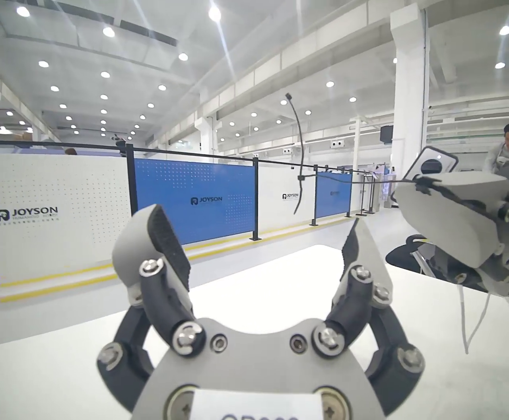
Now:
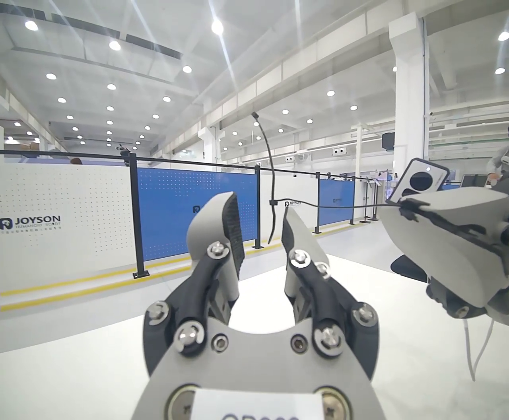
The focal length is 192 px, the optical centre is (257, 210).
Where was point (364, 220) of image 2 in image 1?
[361, 213]
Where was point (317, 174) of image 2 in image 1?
[315, 166]
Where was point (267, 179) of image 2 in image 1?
[265, 171]
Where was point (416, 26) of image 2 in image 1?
[418, 18]
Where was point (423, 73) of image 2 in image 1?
[423, 66]
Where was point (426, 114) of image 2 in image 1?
[425, 107]
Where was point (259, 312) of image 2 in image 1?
[260, 299]
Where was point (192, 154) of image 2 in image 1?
[188, 144]
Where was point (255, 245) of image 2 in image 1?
[253, 237]
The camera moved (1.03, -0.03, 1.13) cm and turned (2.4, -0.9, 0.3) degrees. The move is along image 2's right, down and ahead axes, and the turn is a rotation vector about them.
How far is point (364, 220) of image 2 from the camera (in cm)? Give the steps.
Same point in image 1: (361, 213)
Lens distortion: small
Corrected for the turn = (361, 213) rotated by (-2.4, 0.9, -0.3) degrees = (365, 221)
Disparity in x = 365 - 364 = 1 px, too small to triangulate
Estimated depth ≈ 413.8 cm
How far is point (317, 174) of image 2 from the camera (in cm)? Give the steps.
Same point in image 1: (315, 166)
Lens distortion: small
Corrected for the turn = (315, 166) rotated by (-2.4, 0.9, -0.3) degrees = (318, 174)
Disparity in x = 318 - 317 = 1 px, too small to triangulate
Estimated depth ≈ 343.4 cm
